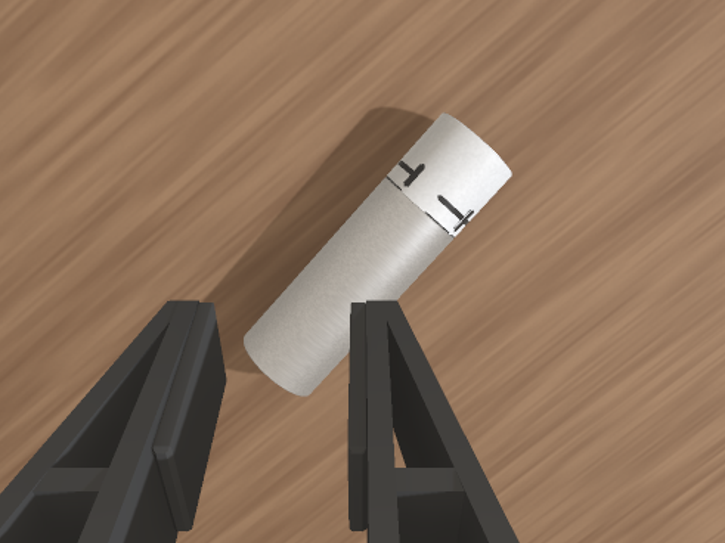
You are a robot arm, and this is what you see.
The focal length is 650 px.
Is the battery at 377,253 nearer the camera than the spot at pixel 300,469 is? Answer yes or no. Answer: yes
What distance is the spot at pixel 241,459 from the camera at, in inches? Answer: 6.9 inches
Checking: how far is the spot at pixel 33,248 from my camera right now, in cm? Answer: 15.4 centimetres
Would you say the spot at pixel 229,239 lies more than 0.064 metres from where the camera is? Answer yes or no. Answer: yes
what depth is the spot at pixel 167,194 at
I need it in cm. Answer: 15.3 centimetres
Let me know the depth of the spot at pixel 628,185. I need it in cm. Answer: 16.4 centimetres
